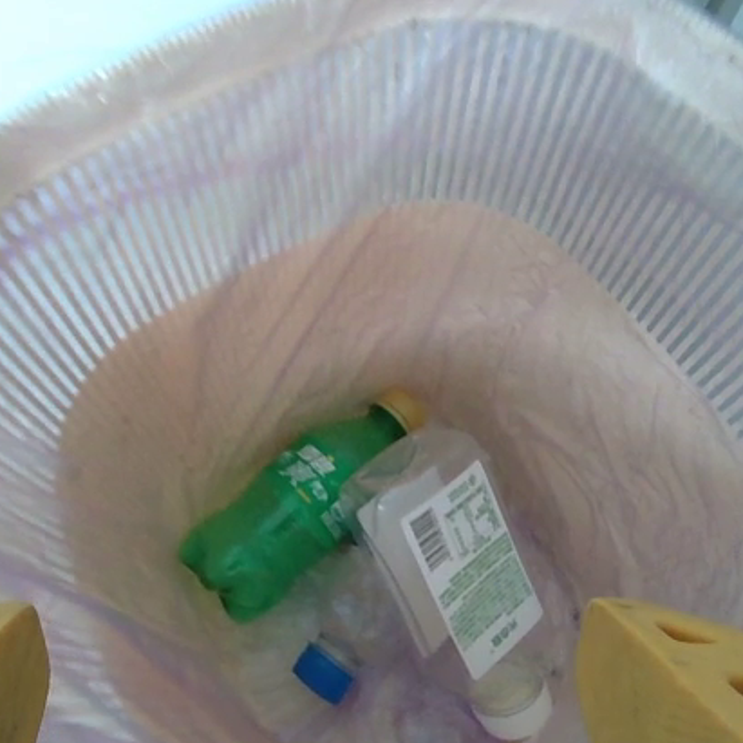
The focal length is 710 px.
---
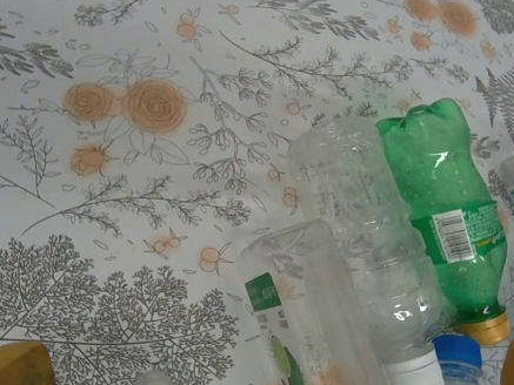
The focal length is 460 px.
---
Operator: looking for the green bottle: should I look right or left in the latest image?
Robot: right
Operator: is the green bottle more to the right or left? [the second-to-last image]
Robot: left
